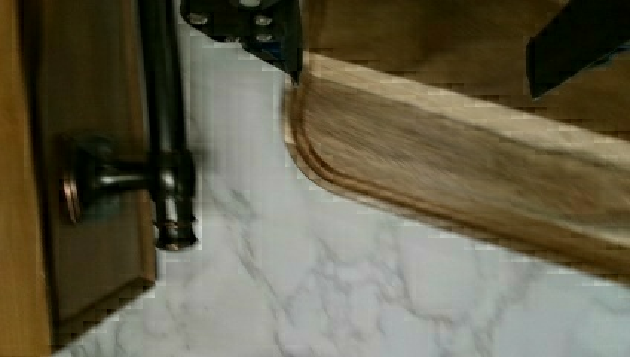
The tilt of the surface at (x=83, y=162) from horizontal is 49 degrees.
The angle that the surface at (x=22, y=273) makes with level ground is 28 degrees.
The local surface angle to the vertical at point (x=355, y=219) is 90 degrees.
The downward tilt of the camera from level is 82 degrees.
